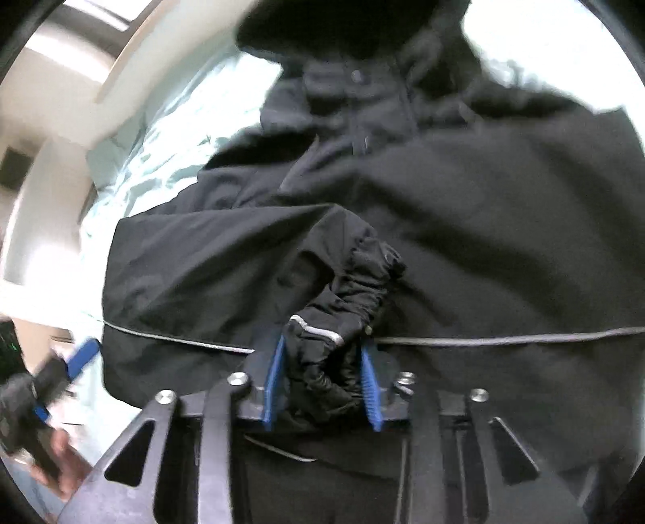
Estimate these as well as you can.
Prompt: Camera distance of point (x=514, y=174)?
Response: approx. 4.0 in

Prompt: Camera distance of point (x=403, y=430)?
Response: approx. 2.5 in

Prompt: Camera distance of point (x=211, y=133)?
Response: approx. 12.0 in

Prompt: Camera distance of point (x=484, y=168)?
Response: approx. 4.5 in

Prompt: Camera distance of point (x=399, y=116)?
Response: approx. 6.0 in

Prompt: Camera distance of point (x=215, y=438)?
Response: approx. 2.1 in

